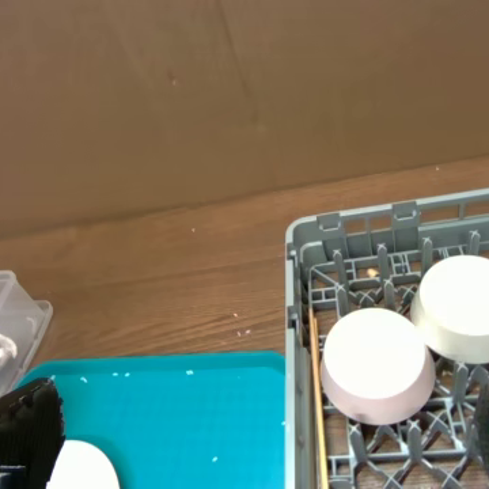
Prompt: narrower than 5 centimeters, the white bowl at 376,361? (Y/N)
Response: N.

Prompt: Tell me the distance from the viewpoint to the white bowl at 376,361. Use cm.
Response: 42.4 centimeters.

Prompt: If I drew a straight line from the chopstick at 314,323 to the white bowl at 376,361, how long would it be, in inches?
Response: 5.6 inches.

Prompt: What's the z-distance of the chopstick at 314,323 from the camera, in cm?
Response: 55.8 centimeters.

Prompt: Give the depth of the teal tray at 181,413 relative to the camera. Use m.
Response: 0.542 meters.

